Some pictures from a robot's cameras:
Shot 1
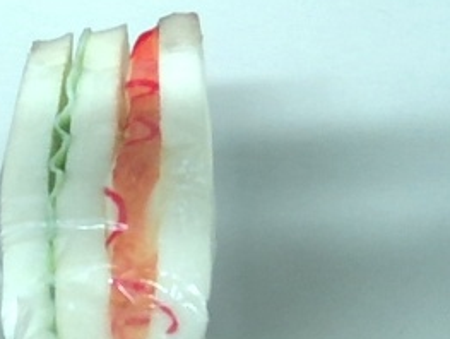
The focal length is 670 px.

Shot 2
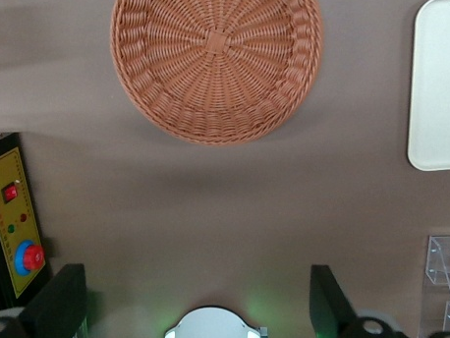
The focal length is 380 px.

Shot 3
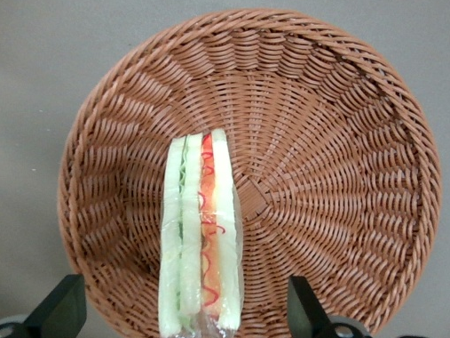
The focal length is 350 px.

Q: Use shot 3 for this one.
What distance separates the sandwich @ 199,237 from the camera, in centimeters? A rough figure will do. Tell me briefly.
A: Depth: 22 centimetres.
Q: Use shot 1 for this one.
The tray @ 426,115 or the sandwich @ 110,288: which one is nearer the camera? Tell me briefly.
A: The sandwich, I think.
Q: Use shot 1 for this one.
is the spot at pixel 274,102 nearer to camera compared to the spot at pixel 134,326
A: no
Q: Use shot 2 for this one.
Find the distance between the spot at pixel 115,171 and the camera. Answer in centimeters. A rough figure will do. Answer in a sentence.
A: I'd say 66 centimetres.
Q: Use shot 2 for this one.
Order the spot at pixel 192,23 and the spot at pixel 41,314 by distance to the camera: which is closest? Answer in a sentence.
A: The spot at pixel 41,314 is the nearer one.
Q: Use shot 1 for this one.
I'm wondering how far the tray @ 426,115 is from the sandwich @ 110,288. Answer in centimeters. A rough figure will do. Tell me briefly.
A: 26 centimetres or so.
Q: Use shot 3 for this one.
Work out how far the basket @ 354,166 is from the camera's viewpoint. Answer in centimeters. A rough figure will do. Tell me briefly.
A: Somewhere near 30 centimetres.
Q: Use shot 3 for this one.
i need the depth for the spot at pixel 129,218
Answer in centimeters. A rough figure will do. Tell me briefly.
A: Approximately 30 centimetres.
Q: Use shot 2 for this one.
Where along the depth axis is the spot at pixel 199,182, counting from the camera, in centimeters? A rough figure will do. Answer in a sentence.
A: It's about 66 centimetres away.
